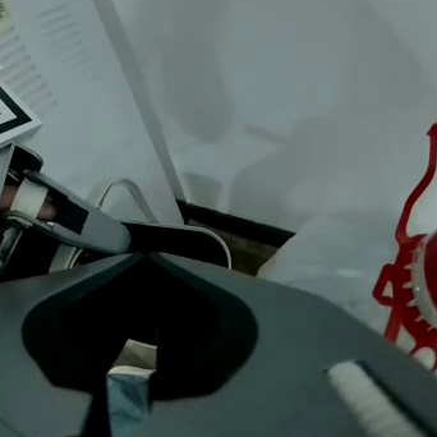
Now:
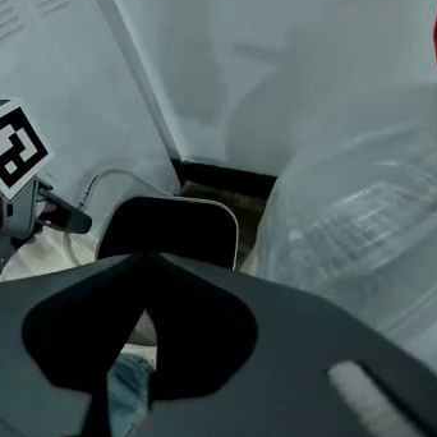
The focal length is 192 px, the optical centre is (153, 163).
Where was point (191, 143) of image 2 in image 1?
[196, 191]
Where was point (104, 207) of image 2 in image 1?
hidden
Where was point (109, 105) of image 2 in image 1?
[128, 165]
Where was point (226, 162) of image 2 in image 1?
[228, 211]
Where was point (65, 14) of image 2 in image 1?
[94, 86]
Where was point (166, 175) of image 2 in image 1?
[173, 217]
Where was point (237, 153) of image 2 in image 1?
[238, 205]
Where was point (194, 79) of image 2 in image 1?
[206, 145]
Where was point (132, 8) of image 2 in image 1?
[154, 77]
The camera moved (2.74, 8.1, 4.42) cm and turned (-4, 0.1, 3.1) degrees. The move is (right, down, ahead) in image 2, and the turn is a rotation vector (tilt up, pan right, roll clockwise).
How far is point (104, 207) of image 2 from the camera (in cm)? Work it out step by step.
Match in image 1: hidden, so can't triangulate
Depth by eye ~ 36.2 cm
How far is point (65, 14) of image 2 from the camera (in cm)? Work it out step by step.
Match in image 1: (94, 86)
Lens distortion: too large to triangulate
Depth by eye ~ 21.7 cm
